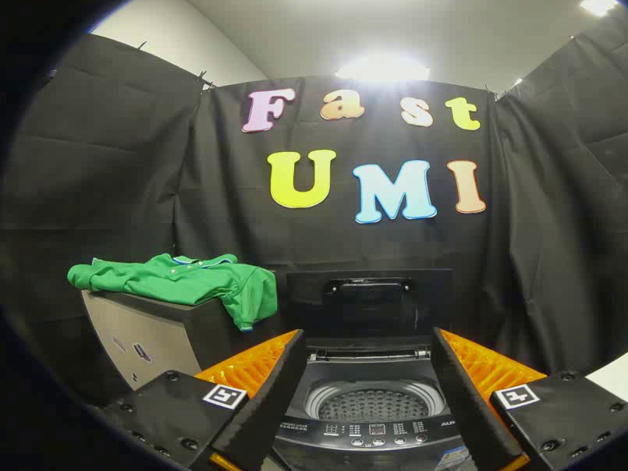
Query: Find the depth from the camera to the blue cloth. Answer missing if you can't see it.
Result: missing
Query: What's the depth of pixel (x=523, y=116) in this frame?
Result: 83.7 cm.
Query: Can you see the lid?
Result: Yes.
